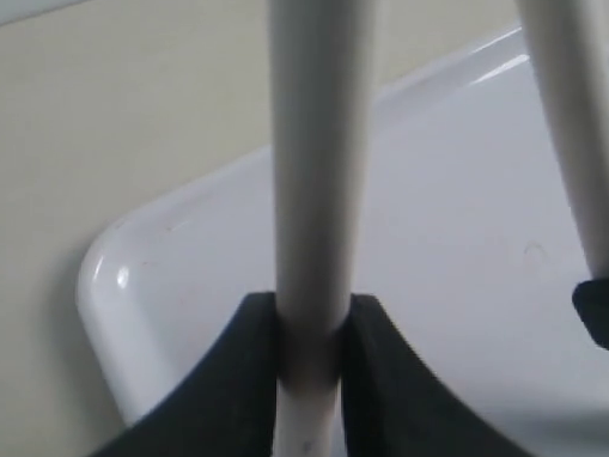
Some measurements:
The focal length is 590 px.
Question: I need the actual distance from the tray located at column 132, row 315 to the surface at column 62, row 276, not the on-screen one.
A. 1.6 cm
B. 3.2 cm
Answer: B

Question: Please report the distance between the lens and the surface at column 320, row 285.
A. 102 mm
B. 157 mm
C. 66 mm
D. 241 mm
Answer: A

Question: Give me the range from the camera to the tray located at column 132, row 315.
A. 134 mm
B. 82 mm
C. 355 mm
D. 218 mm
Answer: D

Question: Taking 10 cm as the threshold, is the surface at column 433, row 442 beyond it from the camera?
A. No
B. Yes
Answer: A

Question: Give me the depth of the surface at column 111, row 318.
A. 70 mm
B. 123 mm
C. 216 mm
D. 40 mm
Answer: C

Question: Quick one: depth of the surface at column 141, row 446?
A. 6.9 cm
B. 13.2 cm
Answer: A

